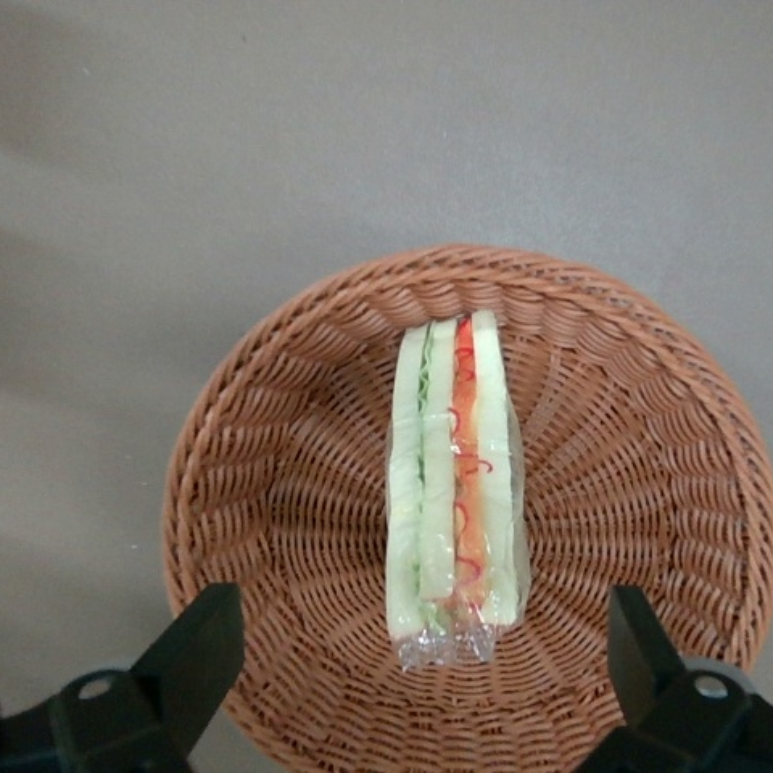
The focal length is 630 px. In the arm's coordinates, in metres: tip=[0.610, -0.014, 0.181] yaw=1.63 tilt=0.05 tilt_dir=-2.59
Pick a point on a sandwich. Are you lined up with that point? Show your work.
Sandwich: at (456, 483)
Spot straight below the gripper: (447, 509)
Offset right in the image ~ 0.003 m
Offset up in the image ~ 0.008 m
Image right, in the arm's axes = (cos(yaw), sin(yaw)) = (cos(1.63), sin(1.63)) = (-0.059, 0.998)
Image up, in the arm's axes = (-sin(yaw), cos(yaw)) = (-0.998, -0.059)
Move = offset right * image right + offset up * image up = 0.003 * (-0.059, 0.998) + 0.008 * (-0.998, -0.059) = (-0.008, 0.003) m
Target = tip + move = (0.610, -0.014) + (-0.008, 0.003) = (0.602, -0.011) m
Length of the move = sqrt((-0.008)**2 + 0.003**2) = 0.009 m
Lined up (within 0.02 m)? 0.009 < 0.02, so yes
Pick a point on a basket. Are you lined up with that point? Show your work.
Basket: at (665, 483)
Spot straight below the gripper: (447, 509)
Offset right in the image ~ 0.111 m
Offset up in the image ~ -0.019 m (measured in the arm's xy plane; from this camera angle, the point appears above the landing spot)
Image right, in the arm's axes = (cos(yaw), sin(yaw)) = (cos(1.63), sin(1.63)) = (-0.059, 0.998)
Image up, in the arm's axes = (-sin(yaw), cos(yaw)) = (-0.998, -0.059)
Move = offset right * image right + offset up * image up = 0.111 * (-0.059, 0.998) + (-0.019) * (-0.998, -0.059) = (0.012, 0.112) m
Target = tip + move = (0.610, -0.014) + (0.012, 0.112) = (0.622, 0.098) m
Length of the move = sqrt(0.012**2 + 0.112**2) = 0.113 m
Lined up (within 0.02 m)? 0.113 >= 0.02, so no
